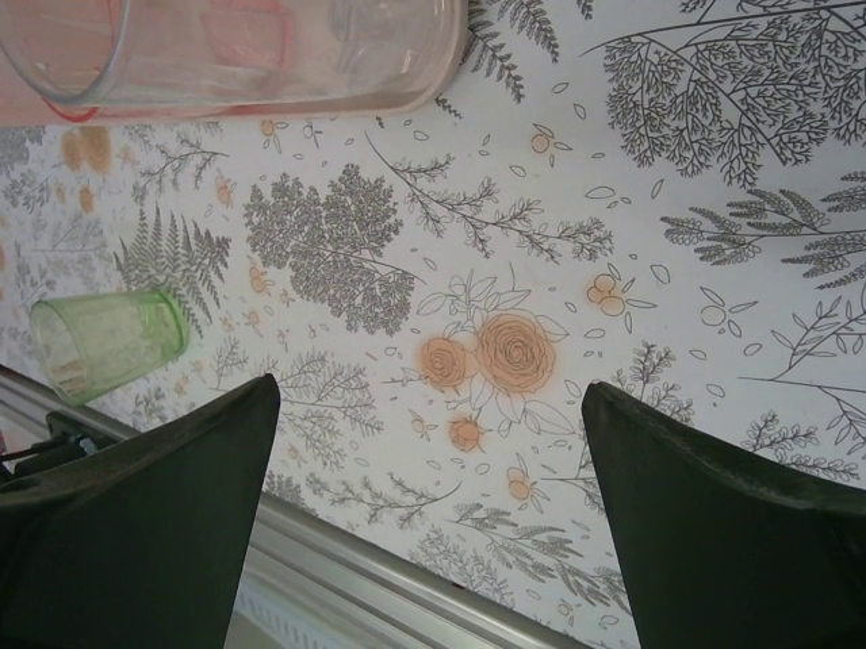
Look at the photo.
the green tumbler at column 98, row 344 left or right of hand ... left
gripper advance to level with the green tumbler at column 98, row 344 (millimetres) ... 126
